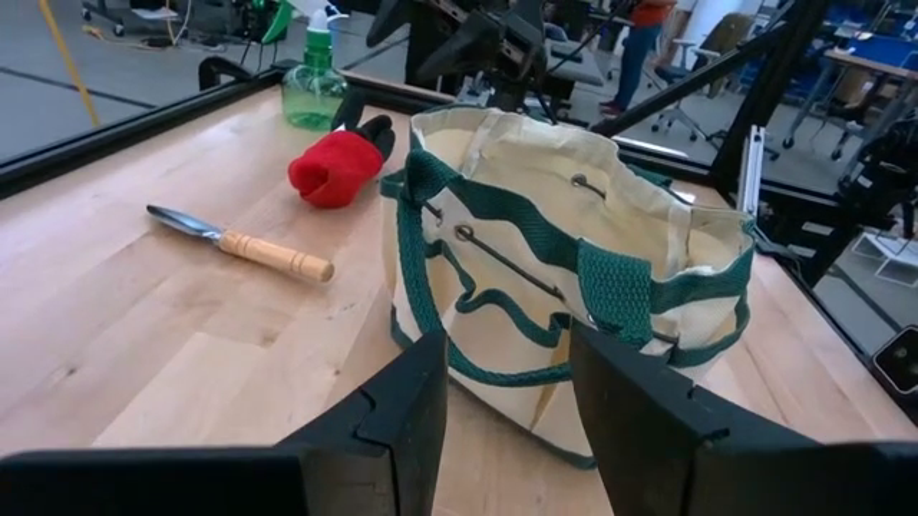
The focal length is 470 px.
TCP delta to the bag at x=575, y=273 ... Right by 0.025 m; up by 0.002 m; forward by 0.040 m
